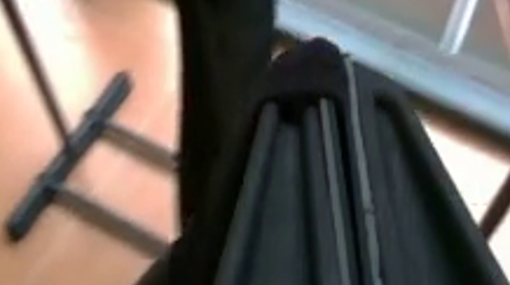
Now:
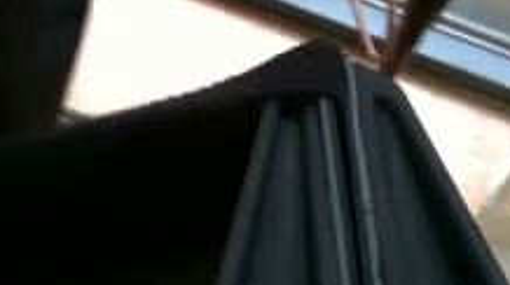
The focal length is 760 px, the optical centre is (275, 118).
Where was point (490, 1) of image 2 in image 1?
out of view
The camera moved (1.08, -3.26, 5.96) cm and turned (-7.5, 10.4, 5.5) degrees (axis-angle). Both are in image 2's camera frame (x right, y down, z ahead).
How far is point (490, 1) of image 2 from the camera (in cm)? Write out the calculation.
In image 1: out of view, so can't triangulate
Depth by eye ≈ 142.5 cm
